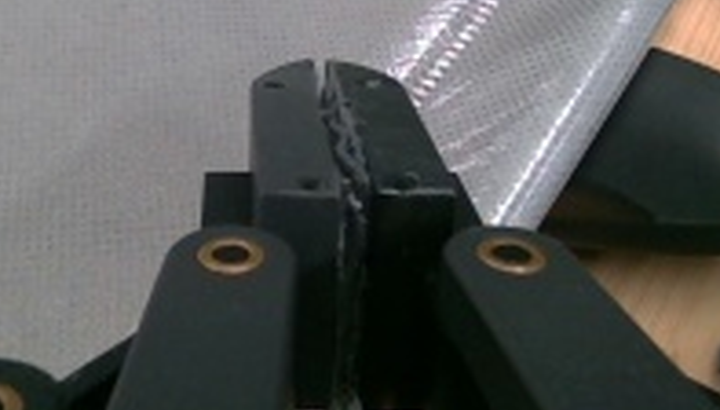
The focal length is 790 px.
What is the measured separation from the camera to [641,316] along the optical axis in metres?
0.337

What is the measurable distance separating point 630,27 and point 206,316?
0.335 feet

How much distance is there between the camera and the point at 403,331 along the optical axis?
8.8 centimetres

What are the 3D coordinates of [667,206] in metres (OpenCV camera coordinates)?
(0.109, -0.001, 0.306)

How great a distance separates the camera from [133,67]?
15.1 centimetres

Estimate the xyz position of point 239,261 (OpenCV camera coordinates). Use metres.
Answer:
(-0.012, 0.005, 0.076)

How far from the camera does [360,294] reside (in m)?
0.087

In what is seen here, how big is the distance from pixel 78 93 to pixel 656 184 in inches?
9.10

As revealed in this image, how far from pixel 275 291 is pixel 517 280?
22 millimetres

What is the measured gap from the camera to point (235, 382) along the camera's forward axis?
0.060 meters

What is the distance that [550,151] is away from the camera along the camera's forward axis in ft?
0.384

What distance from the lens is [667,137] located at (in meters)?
0.323

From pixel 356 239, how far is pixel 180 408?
33 mm

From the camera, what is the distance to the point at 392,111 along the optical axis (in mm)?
100

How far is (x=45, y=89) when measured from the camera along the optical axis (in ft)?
0.469

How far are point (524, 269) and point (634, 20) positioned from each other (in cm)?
8.1

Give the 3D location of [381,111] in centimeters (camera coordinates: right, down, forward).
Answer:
(0.2, -1.2, 9.9)

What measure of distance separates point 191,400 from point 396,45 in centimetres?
11.7
